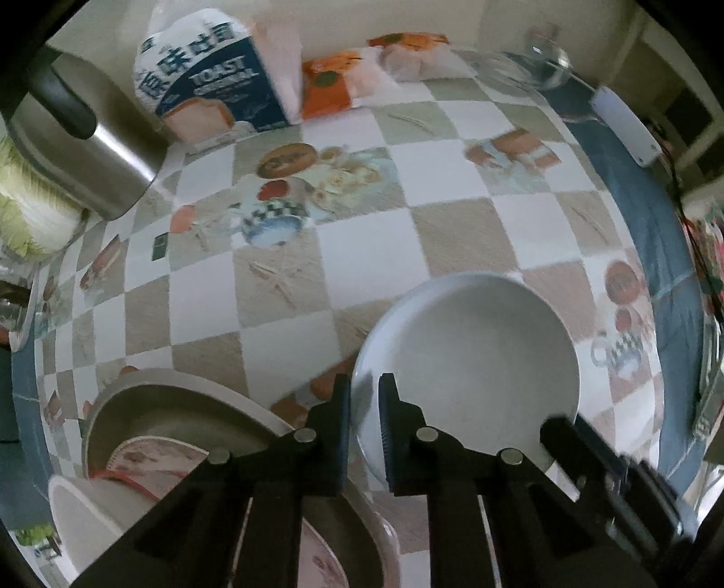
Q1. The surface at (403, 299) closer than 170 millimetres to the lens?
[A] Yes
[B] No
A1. A

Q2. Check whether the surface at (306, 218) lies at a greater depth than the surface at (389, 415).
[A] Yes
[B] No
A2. A

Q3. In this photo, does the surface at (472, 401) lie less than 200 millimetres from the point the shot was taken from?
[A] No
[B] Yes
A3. B

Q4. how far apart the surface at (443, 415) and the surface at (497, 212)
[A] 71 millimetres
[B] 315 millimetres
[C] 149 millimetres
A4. C

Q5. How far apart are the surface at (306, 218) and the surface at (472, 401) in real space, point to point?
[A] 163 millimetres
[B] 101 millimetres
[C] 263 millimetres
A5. A

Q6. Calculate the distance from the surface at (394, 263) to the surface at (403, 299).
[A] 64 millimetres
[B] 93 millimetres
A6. A

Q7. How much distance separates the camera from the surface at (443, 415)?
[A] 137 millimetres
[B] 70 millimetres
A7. A

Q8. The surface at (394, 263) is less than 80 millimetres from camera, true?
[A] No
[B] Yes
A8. A

